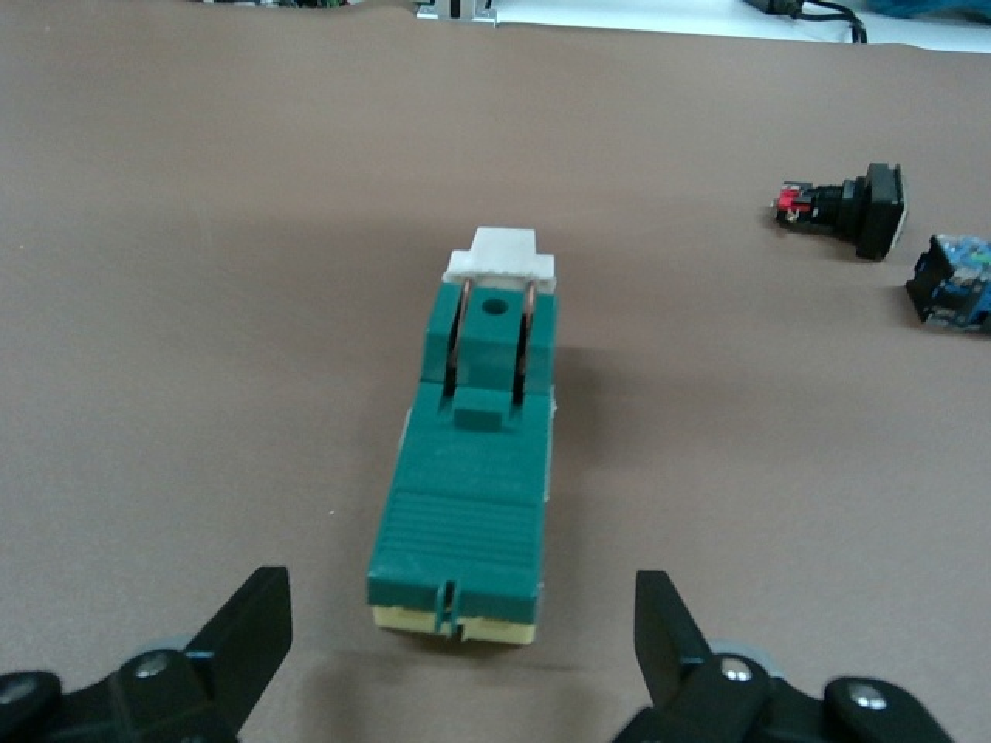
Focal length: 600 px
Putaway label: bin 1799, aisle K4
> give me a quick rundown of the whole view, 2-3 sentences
A green electrical part with a white end and two metal strips lies in the middle of a plain brownish surface, with two black gripper fingers at the bottom edge. Off to the right are a black component with a red bit and a blue and black one. Some cables and other items are partly visible along the top edge.
> What is the vertical displacement of the load switch at (473, 496) from the gripper axis in the gripper frame? A rough figure will do. Use a full sentence.
In the gripper's frame, the load switch at (473, 496) sits relative to its pointing line, up or down, at 1 inch up.
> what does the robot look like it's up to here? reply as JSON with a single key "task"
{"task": "probably reaching for the green and white electrical part in front of the gripper"}
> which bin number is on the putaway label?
Bin 1799
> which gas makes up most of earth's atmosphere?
Nitrogen
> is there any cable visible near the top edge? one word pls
Yes
